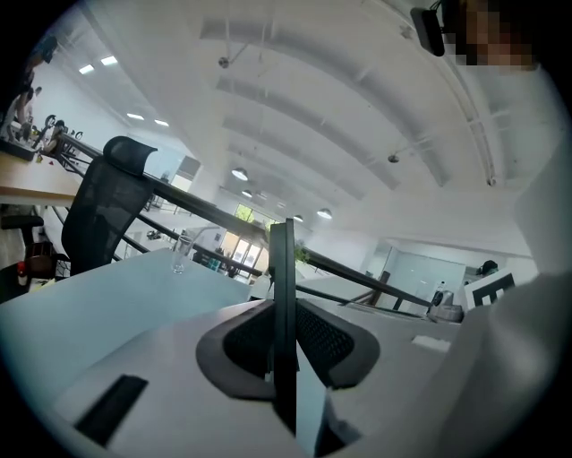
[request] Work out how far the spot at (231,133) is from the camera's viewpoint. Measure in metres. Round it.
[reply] Somewhere near 3.77 m.
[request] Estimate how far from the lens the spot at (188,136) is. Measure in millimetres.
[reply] Its depth is about 2680 mm.
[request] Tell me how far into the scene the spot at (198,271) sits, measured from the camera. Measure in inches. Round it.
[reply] Somewhere near 20 in.
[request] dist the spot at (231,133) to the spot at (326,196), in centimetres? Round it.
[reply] About 421 cm.
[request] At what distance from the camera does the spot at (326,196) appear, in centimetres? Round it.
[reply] It's roughly 534 cm from the lens.
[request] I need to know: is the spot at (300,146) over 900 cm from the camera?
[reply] nope
